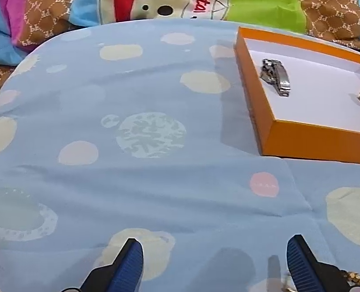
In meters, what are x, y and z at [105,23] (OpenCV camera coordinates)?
(-0.121, -0.194, 0.388)

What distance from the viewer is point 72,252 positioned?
128mm

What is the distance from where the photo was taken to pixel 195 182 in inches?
6.55

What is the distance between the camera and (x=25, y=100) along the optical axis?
22.7 centimetres

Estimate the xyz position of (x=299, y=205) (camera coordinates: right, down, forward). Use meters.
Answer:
(0.074, 0.037, 0.155)

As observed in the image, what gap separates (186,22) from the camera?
381 millimetres

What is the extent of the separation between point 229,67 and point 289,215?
0.187m

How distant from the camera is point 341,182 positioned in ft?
0.558

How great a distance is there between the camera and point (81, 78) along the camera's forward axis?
0.254 m

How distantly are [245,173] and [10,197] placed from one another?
0.156 meters

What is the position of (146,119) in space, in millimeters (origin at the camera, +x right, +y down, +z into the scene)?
(-26, -21, 210)

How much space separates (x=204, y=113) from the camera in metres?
0.218

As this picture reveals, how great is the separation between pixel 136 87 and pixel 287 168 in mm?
148

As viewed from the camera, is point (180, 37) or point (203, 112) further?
point (180, 37)

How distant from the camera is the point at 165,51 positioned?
305 millimetres

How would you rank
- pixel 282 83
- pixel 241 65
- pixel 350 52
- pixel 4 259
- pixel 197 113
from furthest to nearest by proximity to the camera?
pixel 350 52
pixel 241 65
pixel 282 83
pixel 197 113
pixel 4 259

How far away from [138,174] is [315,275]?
120 mm

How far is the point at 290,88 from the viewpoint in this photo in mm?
267

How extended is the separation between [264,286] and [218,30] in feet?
1.153

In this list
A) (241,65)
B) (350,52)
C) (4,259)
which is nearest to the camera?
(4,259)

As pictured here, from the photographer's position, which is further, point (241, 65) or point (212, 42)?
point (212, 42)

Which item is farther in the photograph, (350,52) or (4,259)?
(350,52)

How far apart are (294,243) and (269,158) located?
0.294 ft
